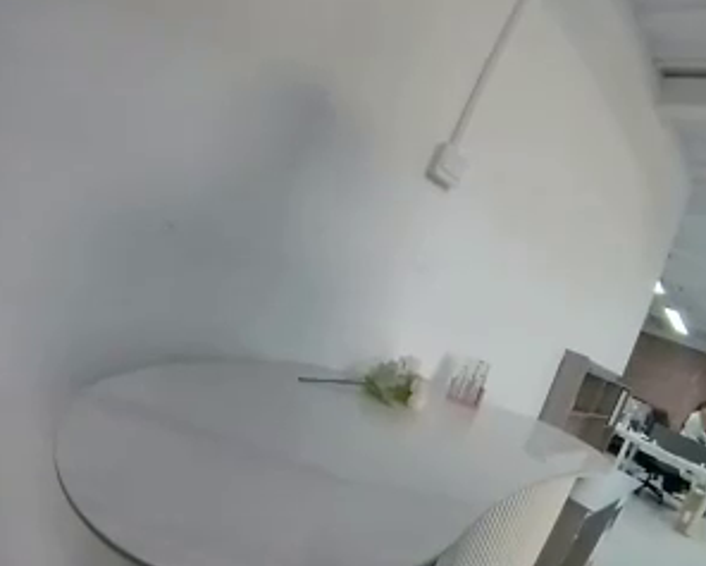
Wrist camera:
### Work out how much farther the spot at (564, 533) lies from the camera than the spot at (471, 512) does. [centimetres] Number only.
74.7

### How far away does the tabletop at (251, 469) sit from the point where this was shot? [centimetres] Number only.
38.4

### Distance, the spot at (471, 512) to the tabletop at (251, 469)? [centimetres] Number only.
27.1

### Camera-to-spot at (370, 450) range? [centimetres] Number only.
50.7

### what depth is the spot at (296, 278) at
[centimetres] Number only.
84.4

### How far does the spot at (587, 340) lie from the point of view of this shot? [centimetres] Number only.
158.1

